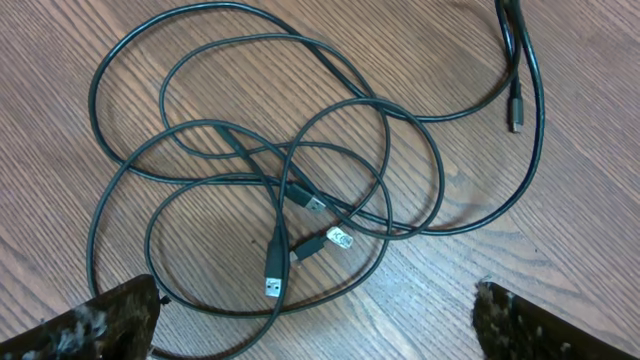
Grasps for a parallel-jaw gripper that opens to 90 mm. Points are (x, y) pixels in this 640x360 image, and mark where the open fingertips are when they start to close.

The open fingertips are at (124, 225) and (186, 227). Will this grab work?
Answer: Yes

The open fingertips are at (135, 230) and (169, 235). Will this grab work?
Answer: Yes

